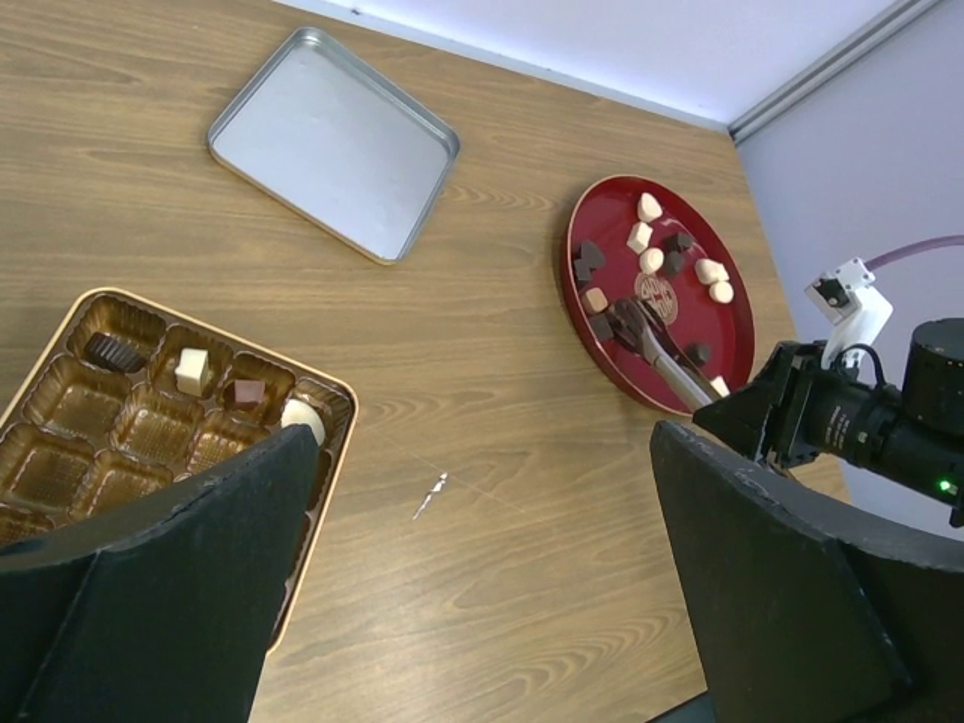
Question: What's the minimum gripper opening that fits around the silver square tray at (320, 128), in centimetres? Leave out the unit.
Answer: 19.0

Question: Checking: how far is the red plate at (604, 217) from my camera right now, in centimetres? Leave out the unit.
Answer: 69.2

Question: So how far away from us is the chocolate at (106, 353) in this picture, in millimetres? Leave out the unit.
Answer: 364

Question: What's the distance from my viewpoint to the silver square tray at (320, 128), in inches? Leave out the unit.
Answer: 20.9

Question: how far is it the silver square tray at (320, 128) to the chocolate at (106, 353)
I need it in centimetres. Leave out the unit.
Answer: 28.0

